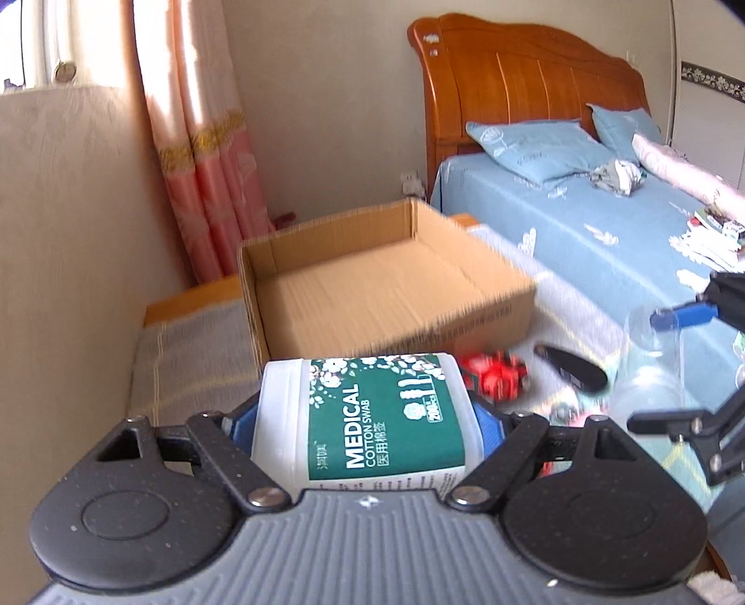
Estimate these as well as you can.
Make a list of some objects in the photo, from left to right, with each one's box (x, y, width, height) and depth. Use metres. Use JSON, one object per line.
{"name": "pink curtain", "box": [134, 0, 140, 282], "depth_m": 0.538}
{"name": "cardboard box", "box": [239, 200, 296, 169], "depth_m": 0.432}
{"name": "wooden bed", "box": [408, 13, 241, 181], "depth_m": 1.116}
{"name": "red toy", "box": [457, 351, 72, 52], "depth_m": 0.267}
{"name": "blue pillow", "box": [466, 121, 148, 64], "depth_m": 1.082}
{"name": "black oval object", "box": [534, 343, 75, 51], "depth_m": 0.284}
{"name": "blue pillow", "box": [587, 104, 77, 61], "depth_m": 1.253}
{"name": "gray crumpled cloth", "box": [589, 160, 54, 36], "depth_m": 0.915}

